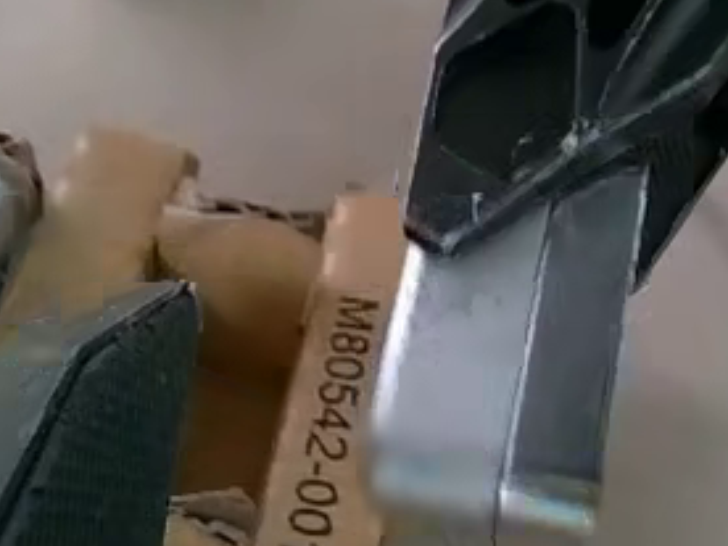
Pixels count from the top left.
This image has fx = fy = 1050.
deeper of the cardboard divider tray @ (302, 534) and point (6, 381): cardboard divider tray @ (302, 534)
point (170, 328) range from camera (cm): 10.0
point (584, 133) z-depth (cm): 9.0
Euclidean point (130, 325)–the cardboard divider tray @ (302, 534) (cm): 6.1
dist point (626, 127) to point (6, 381) (cm): 5.5
point (721, 48) vs point (30, 225) farther: point (30, 225)
distance camera to point (626, 127) (cm): 9.1
